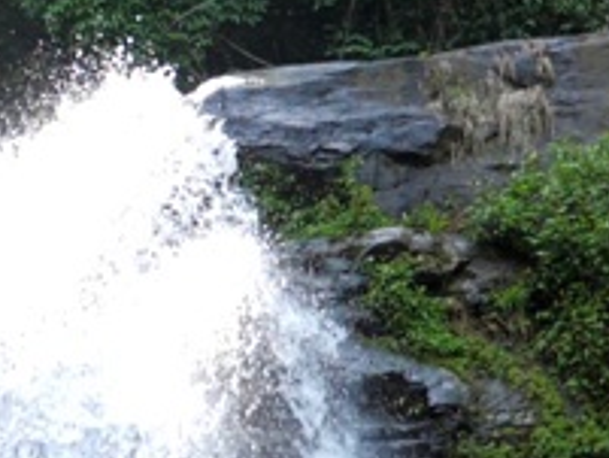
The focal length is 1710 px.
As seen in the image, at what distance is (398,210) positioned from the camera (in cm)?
1285

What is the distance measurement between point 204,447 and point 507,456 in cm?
179

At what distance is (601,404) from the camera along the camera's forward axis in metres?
10.6

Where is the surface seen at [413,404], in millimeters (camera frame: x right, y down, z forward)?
(659, 1069, 10592)

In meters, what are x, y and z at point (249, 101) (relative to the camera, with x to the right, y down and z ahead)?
(-0.43, -1.00, 13.41)

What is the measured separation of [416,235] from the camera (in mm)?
11941

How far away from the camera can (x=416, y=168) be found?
517 inches

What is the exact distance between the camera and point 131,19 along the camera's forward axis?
18.2 meters

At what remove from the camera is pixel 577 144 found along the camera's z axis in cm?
1297

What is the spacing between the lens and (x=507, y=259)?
11832mm

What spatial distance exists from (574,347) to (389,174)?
8.76 feet

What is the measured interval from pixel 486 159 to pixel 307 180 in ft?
4.56

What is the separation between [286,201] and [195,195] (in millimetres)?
685

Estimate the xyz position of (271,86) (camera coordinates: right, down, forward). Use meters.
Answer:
(-0.27, -1.13, 13.57)

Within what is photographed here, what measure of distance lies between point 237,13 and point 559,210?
26.5 feet

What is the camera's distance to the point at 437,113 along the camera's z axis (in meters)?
13.5

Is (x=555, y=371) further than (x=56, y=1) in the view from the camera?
No

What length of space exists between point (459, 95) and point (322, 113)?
109 centimetres

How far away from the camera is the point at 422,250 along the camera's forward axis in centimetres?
1172
